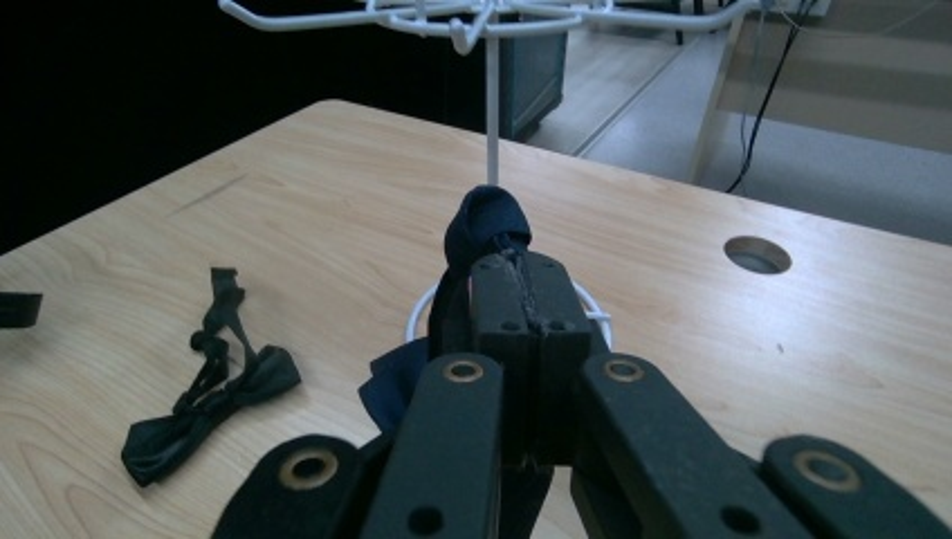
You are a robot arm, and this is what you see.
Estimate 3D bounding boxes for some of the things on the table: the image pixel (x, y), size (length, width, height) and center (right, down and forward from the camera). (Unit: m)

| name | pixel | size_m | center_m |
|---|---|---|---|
| black bow tie | [153, 450] | [0.102, 0.098, 0.038] | [-0.171, 0.060, 0.291] |

